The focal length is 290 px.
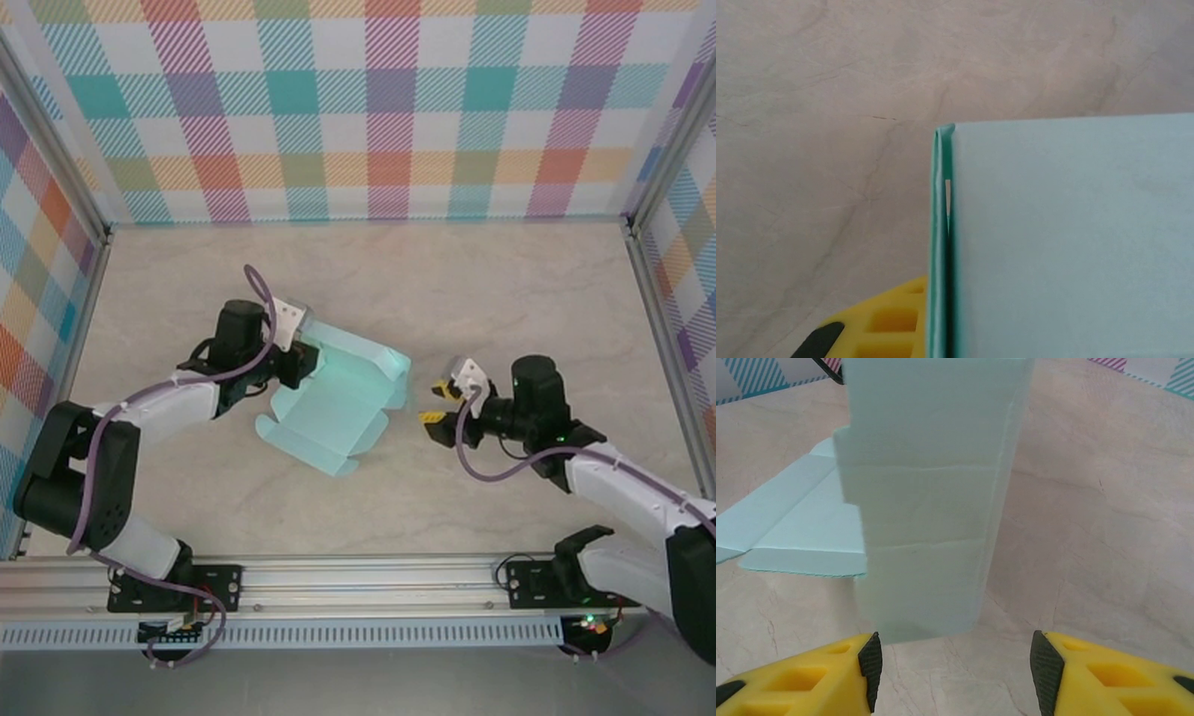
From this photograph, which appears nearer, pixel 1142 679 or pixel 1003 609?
pixel 1142 679

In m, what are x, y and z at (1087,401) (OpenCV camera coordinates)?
(0.212, -0.215, 0.455)

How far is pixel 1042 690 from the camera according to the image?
8.3 centimetres

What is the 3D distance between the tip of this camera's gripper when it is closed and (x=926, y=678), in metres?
0.132

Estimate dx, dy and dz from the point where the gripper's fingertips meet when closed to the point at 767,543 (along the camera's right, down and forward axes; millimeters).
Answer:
(-110, -32, 79)

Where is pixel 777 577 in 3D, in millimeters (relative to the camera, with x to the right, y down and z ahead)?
(-162, 37, 272)

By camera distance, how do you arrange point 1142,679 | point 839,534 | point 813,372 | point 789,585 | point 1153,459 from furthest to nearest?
point 813,372, point 1153,459, point 789,585, point 839,534, point 1142,679

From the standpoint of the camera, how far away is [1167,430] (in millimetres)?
389

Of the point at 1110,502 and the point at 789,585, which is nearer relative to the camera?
the point at 789,585

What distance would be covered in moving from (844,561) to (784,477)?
0.138 m

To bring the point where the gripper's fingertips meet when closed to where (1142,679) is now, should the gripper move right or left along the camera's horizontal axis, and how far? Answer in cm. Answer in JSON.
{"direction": "right", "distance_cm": 4.0}

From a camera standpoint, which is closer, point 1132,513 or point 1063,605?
point 1063,605

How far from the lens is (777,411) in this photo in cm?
49.8

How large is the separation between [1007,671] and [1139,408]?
1.433 feet

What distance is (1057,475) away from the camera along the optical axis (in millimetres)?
341

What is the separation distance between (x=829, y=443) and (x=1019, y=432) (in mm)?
249

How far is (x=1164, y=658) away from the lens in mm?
205

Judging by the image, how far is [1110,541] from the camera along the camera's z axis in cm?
27.4

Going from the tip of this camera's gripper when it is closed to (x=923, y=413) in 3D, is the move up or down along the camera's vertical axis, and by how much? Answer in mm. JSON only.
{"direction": "up", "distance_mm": 70}

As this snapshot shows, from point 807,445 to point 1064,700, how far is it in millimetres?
457

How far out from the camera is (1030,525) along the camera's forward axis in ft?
0.964

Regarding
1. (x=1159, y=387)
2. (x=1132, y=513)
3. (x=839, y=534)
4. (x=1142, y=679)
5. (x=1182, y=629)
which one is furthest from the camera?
(x=1159, y=387)

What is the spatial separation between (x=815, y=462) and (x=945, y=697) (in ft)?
0.742

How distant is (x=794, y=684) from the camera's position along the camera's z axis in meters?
0.070

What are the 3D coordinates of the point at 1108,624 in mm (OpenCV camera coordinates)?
(120, 66, 223)

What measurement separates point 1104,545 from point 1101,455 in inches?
5.86

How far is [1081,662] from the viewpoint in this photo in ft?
0.226
